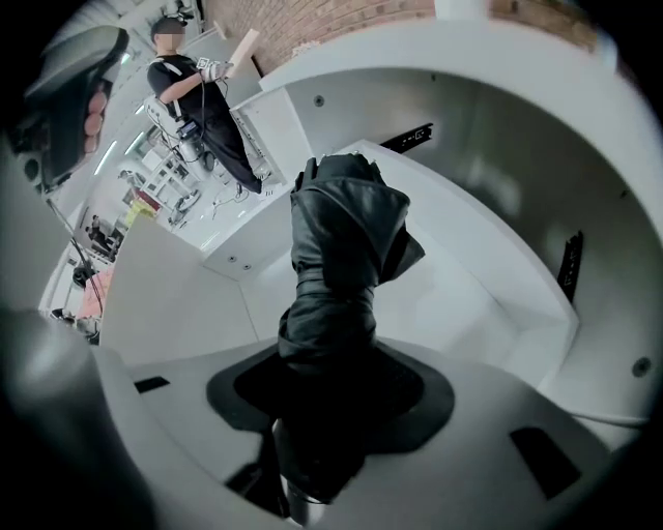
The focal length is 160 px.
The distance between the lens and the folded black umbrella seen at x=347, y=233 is 98 mm.
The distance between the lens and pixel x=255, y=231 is 209 mm.
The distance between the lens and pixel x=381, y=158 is 191 mm.
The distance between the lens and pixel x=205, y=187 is 1736 mm.
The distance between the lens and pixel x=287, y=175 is 1023 mm.
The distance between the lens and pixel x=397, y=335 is 171 mm.
